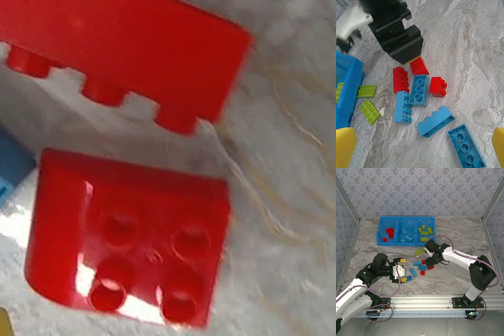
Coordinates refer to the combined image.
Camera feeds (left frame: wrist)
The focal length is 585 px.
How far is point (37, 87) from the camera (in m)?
0.14
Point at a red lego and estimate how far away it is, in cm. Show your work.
Position in the image: (129, 235)
Edges: (33, 223), (222, 257)
Size in pixels = √((222 − 33)² + (257 − 223)²) = 192 px
Physical size ≈ 4.5 cm
Distance = focal length × physical size ÷ size in pixels = 585 × 4.5 ÷ 192 = 13.7 cm
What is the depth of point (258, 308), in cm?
15.8
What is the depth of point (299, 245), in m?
0.15
